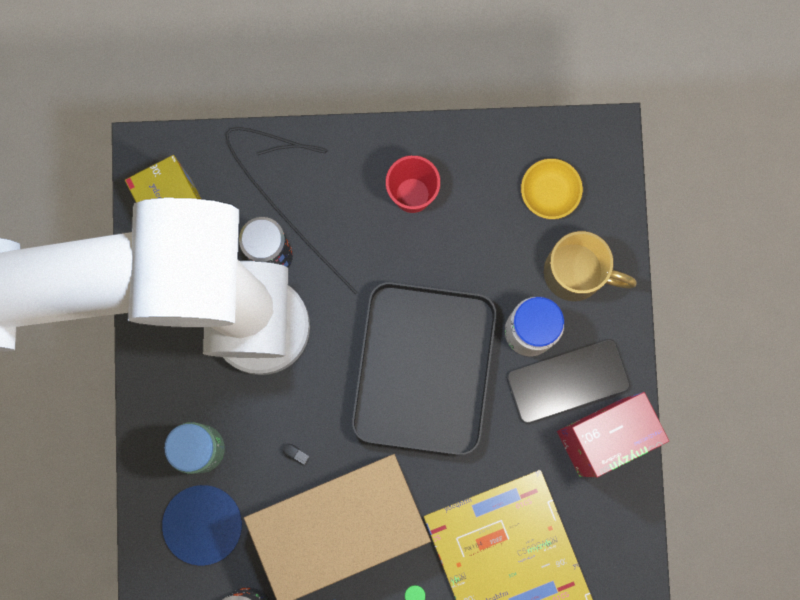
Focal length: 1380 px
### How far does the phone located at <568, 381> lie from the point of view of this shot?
1.72 m

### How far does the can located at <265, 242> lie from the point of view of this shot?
1.61 m

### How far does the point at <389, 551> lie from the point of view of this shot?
1.61 m

